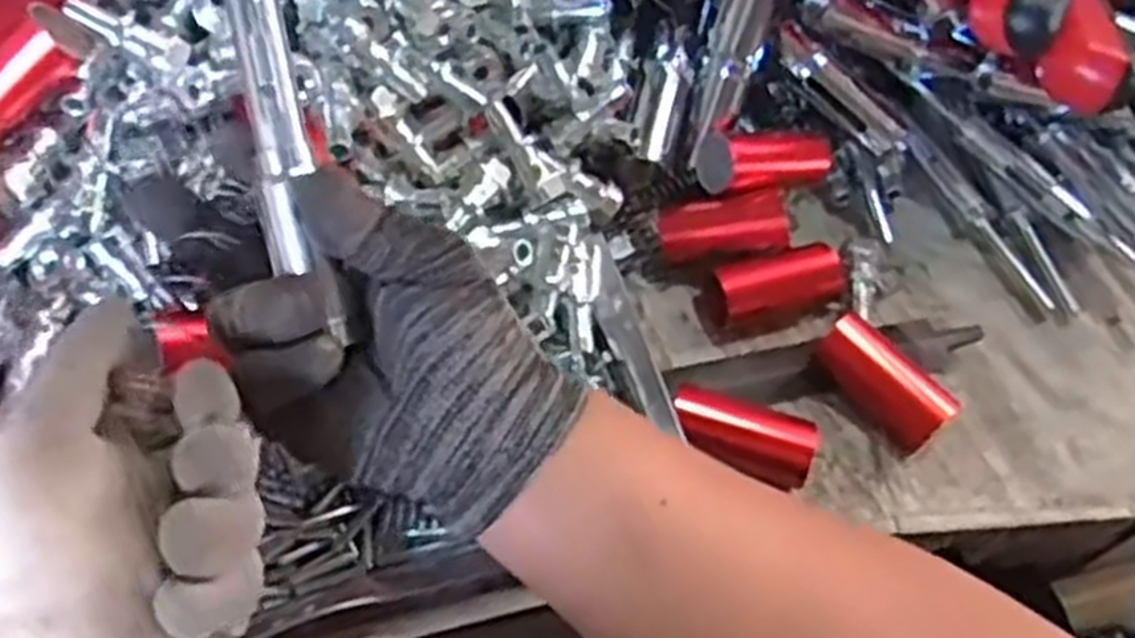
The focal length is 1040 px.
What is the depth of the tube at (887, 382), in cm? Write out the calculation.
Edges: (826, 334), (937, 431)
Real size ≈ 6.6 cm
Apparent size = √((937 − 826)² + (431 − 334)²) = 147 px
Depth = focal length × real size / apparent size = 1040 × 6.6 / 147 = 46.7 cm
